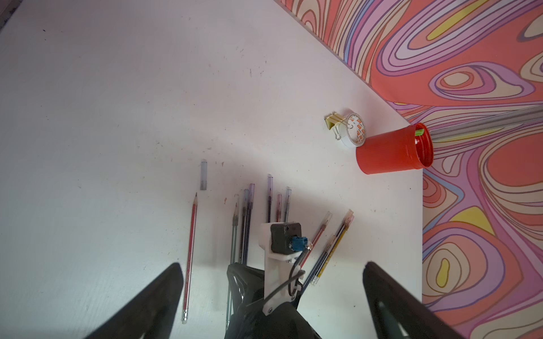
[request] What's the approach distance from the fingertips to the bare red pencil at pixel 195,204, in cm? A rough figure will do.
[reply] 20 centimeters ahead.
[request] How big is the sideways gap from the hand to the bare red pencil at pixel 195,204, and which way, in cm? A rough figure will do.
[reply] Should be 13 centimeters left.
